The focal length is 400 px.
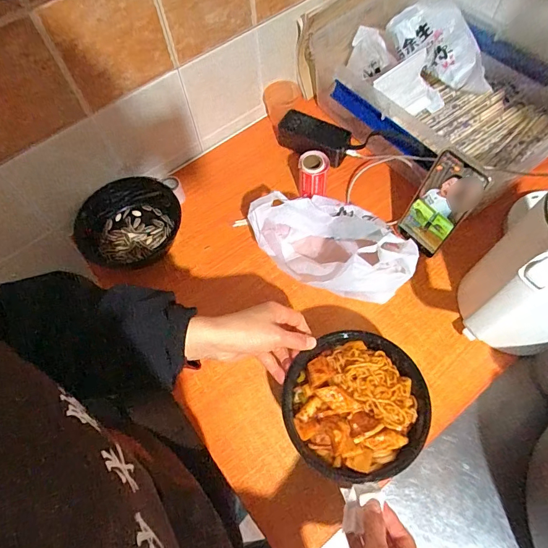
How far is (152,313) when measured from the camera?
42.1cm

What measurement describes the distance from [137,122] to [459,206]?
52.2 cm

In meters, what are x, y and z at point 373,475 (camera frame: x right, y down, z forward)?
(0.110, 0.223, 0.443)

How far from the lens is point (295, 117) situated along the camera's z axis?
2.441 feet

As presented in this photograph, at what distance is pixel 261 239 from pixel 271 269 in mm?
60

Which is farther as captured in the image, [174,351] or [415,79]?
[415,79]

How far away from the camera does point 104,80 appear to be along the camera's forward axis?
0.588 metres

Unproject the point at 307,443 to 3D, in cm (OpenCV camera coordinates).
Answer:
(3.9, 20.2, 47.6)

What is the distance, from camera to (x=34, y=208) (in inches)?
25.20

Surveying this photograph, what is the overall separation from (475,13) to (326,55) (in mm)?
271

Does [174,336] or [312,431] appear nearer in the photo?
[174,336]

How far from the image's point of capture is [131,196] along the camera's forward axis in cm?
72.7

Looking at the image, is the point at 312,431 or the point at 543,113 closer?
the point at 312,431

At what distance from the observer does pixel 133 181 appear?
72.3 centimetres

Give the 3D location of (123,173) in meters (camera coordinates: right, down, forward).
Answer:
(-0.268, -0.179, 0.714)

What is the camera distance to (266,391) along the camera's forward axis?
0.579 meters

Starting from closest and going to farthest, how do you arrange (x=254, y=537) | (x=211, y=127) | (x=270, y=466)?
(x=270, y=466), (x=211, y=127), (x=254, y=537)

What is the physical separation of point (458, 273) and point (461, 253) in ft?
0.116

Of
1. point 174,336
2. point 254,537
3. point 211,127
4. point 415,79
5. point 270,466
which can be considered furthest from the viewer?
point 254,537

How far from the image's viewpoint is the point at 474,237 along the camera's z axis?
2.240 ft

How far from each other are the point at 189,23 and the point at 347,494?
66.5cm

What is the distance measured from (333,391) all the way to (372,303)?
0.189m

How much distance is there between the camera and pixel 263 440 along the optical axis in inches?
21.66
